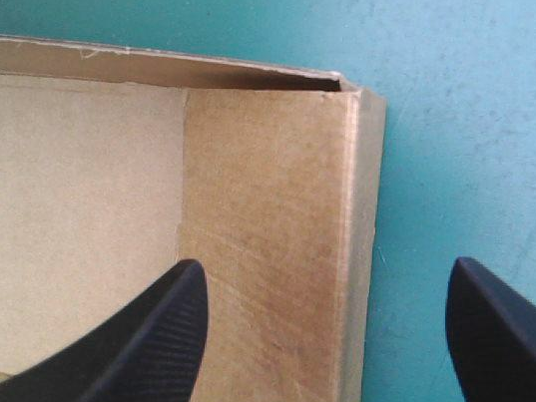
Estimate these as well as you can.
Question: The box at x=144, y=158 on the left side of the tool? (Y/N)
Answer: Y

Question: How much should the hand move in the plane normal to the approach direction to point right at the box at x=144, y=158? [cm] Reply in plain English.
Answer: Shift 9.7 centimetres to the left and 2.0 centimetres down.

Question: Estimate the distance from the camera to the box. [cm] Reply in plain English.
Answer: The box sits about 27.4 centimetres away.

